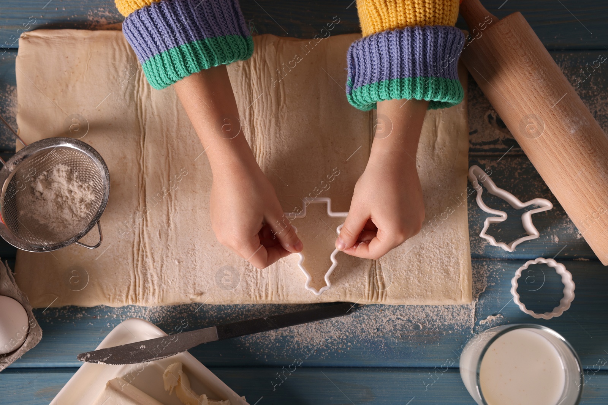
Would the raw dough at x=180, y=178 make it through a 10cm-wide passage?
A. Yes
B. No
B. No
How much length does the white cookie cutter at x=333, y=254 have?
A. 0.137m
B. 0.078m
B. 0.078m
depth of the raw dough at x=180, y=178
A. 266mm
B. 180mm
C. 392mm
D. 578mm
C. 392mm
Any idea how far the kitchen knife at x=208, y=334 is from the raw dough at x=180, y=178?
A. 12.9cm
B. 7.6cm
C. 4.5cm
A. 12.9cm
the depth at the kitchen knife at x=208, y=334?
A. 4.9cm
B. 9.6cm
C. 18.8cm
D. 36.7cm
D. 36.7cm
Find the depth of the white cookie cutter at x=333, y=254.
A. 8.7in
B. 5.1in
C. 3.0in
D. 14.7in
D. 14.7in
